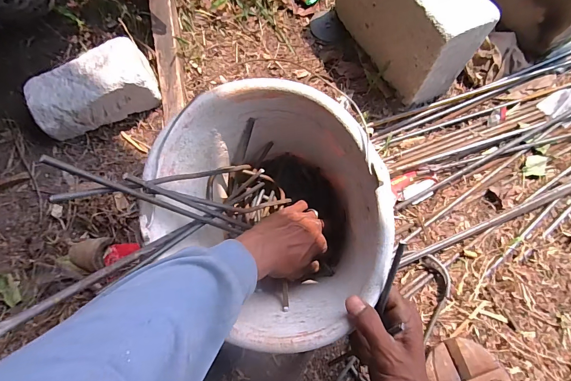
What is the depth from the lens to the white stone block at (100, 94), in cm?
56.5
